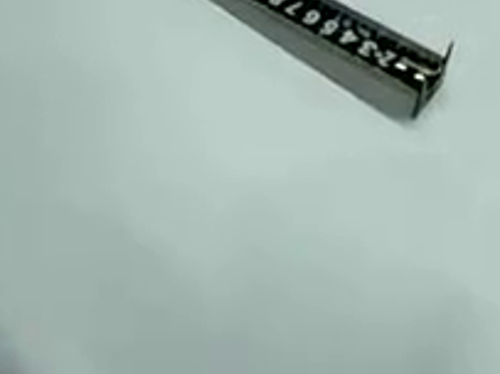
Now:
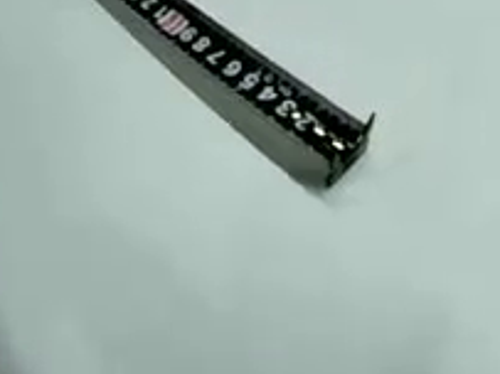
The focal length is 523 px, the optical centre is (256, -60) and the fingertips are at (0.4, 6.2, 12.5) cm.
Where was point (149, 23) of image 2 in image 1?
out of view
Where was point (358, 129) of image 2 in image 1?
[437, 61]
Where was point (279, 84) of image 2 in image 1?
[358, 28]
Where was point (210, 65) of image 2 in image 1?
[290, 16]
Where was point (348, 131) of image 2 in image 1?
[429, 63]
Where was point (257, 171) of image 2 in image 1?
[333, 114]
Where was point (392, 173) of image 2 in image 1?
[469, 102]
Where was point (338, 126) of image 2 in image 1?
[419, 60]
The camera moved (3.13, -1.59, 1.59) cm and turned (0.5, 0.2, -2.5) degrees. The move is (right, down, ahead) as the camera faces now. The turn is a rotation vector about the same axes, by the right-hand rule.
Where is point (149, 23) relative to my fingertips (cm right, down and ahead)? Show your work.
Match in image 1: out of view, so can't triangulate
Estimated depth ≈ 23.4 cm
Right of the camera = (x − centre x) × depth / focal length = (149 − 256) × 23.4 / 523 = -4.8 cm
Down from the camera = (y − centre y) × depth / focal length = (23 − (-60)) × 23.4 / 523 = 3.7 cm
Offset = (right, down, depth) − fingertips = (-4.8, 3.7, 23.4) − (0.4, 6.2, 12.5) = (-5.2, -2.5, 10.9) cm
Between the fingers? no
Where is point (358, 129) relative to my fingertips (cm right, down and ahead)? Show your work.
Match in image 1: (437, 61)
Lens distortion: too large to triangulate
Estimated depth ≈ 18.1 cm
Right of the camera ≈ 3.8 cm
Down from the camera ≈ 7.0 cm
Offset = (right, down, depth) − fingertips = (3.8, 7.0, 18.1) − (0.4, 6.2, 12.5) = (3.4, 0.8, 5.6) cm
Between the fingers? no
